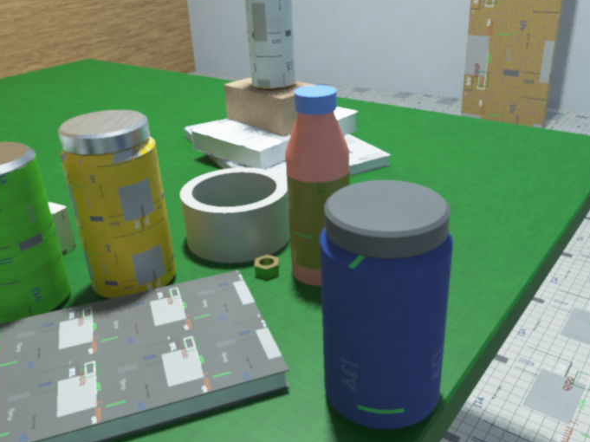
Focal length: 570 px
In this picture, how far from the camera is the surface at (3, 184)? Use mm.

Close to 379 millimetres.

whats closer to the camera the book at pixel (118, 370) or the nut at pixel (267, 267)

I'd say the book.

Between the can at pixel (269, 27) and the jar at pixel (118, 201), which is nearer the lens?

The jar is closer.

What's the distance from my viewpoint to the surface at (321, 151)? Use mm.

Close to 404 millimetres.

